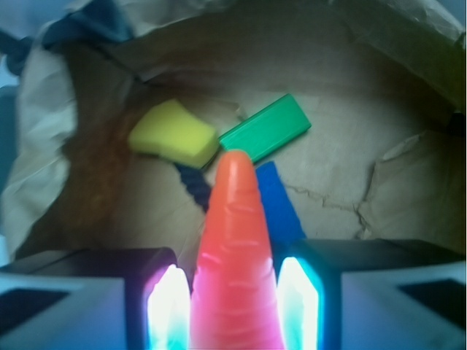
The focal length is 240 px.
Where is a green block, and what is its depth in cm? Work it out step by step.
Location: (282, 120)
Edge pixels: (254, 115), (276, 150)
Size in the image = sqrt((276 - 254)^2 + (150 - 115)^2) = 41 px
Actual size: about 3.0 cm
Depth = focal length * actual size / size in the image = 240 * 3.0 / 41 = 17.6 cm
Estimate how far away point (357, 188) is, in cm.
16.9
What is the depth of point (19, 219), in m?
0.090
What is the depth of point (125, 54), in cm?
15.3
